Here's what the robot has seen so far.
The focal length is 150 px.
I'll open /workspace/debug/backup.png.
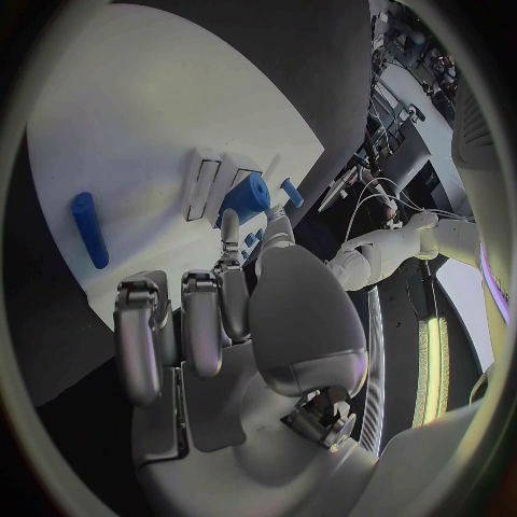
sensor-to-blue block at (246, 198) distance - 121 millimetres
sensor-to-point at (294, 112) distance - 125 millimetres
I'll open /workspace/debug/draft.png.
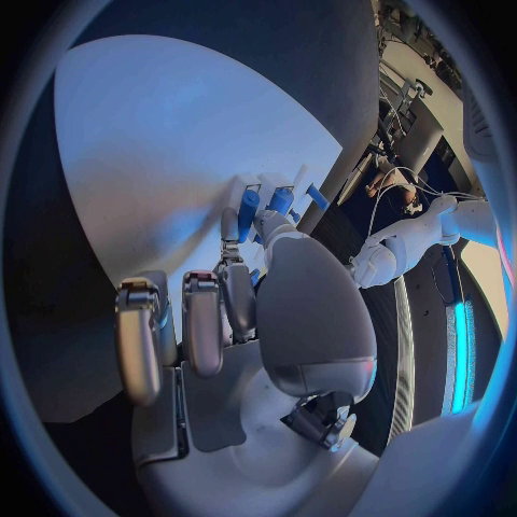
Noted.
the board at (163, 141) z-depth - 56 millimetres
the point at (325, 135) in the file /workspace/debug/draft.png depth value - 161 millimetres
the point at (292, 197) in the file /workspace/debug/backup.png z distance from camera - 219 millimetres
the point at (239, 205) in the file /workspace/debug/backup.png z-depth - 126 millimetres
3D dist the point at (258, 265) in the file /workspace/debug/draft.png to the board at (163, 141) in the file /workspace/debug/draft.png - 311 millimetres
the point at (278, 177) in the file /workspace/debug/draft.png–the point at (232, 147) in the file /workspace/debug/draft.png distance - 67 millimetres
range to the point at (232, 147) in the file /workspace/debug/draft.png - 89 millimetres
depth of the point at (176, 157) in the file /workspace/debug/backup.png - 86 millimetres
